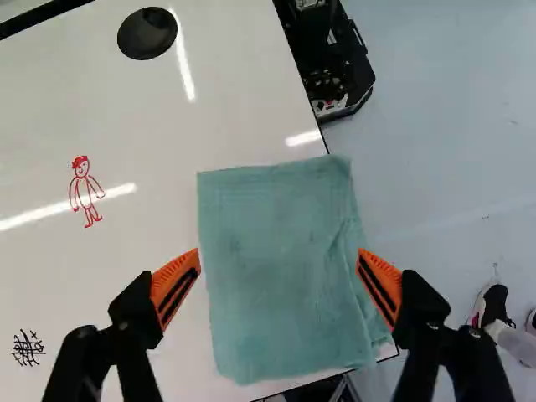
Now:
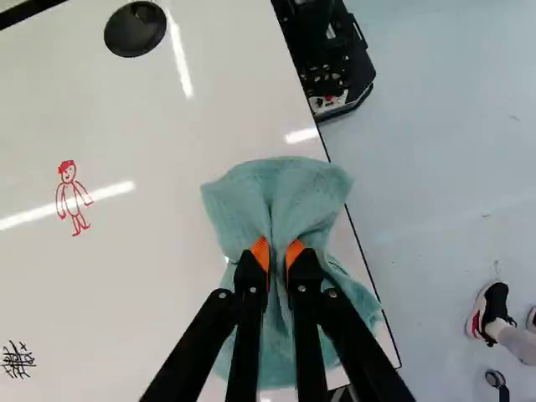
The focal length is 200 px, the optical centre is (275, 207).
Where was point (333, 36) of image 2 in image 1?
[334, 42]
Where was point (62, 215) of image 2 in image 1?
[75, 208]
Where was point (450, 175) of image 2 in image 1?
[449, 177]
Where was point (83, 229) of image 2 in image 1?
[95, 221]
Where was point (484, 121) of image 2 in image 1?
[482, 125]
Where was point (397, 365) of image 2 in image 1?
[395, 353]
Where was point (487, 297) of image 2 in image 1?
[487, 299]
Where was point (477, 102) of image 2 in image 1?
[476, 106]
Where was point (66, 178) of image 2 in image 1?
[80, 173]
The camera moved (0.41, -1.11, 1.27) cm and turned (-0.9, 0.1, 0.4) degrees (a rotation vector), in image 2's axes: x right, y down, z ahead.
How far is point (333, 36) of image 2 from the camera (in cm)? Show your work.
Match in image 1: (334, 42)
Lens distortion: small
Corrected for the turn = (334, 42) rotated by (0.9, -0.1, -0.4) degrees = (333, 36)
Parallax in x = 333 − 333 = 0 px, too small to triangulate
Depth by eye ≈ 91.2 cm
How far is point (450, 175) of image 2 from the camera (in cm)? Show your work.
Match in image 1: (449, 177)
Lens distortion: small
Corrected for the turn = (449, 177) rotated by (0.9, -0.1, -0.4) degrees = (449, 173)
Parallax in y = 173 − 175 = -2 px, too small to triangulate
Depth by eye ≈ 101.4 cm
